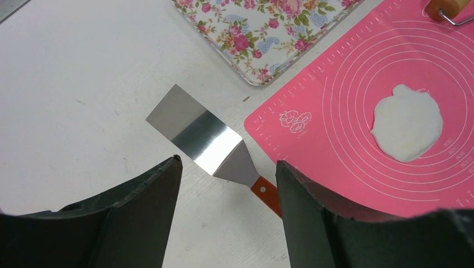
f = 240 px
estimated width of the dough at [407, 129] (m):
0.10
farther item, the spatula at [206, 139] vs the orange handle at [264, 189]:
spatula
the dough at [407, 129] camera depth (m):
0.34
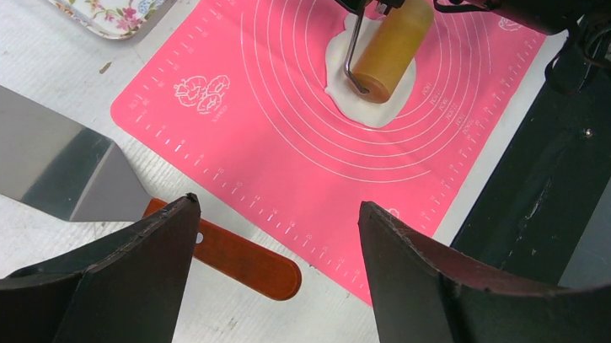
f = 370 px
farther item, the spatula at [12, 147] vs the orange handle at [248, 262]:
spatula
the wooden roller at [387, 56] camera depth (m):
0.31
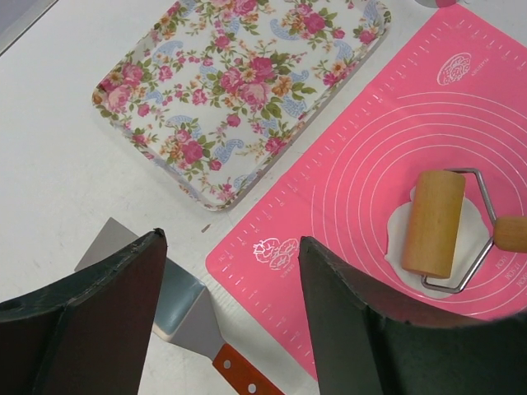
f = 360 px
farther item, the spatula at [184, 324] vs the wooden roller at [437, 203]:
spatula
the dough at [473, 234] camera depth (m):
0.34
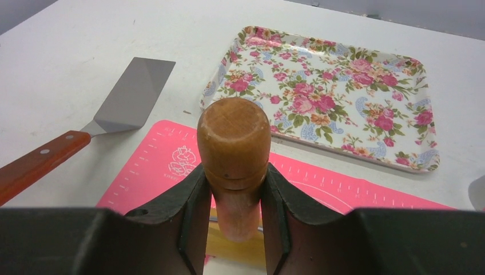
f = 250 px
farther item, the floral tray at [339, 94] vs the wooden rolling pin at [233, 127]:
floral tray
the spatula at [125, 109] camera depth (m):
0.34
